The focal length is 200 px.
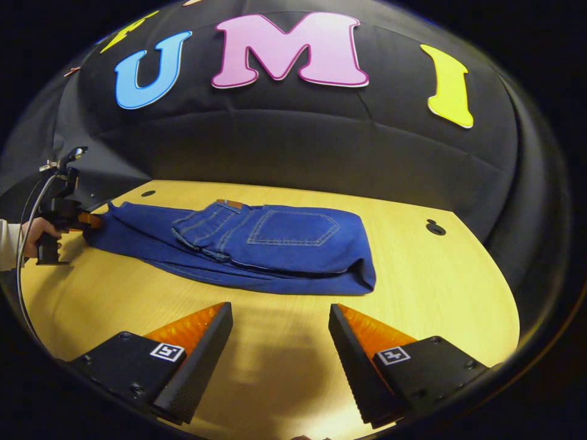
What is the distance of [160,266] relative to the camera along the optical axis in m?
0.246

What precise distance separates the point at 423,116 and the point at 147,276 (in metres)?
0.651

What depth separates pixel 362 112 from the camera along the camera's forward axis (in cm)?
35.3

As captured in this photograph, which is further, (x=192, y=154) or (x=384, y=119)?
(x=192, y=154)

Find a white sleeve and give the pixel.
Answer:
(3, 245)

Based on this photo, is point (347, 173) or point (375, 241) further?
point (347, 173)

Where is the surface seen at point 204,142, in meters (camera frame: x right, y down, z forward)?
(-0.242, -0.246, 0.464)

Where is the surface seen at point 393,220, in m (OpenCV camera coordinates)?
(0.227, 0.000, 0.404)

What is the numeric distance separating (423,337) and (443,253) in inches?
8.36

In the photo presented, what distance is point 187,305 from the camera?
19.7 cm

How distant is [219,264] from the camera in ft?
0.852

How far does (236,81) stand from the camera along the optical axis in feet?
1.087

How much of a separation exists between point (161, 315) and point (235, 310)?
0.324 feet

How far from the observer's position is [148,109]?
0.377 meters

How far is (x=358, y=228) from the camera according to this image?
0.991ft

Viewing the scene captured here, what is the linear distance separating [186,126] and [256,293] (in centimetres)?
51.3

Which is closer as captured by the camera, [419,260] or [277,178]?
[419,260]

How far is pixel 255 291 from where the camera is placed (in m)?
0.231
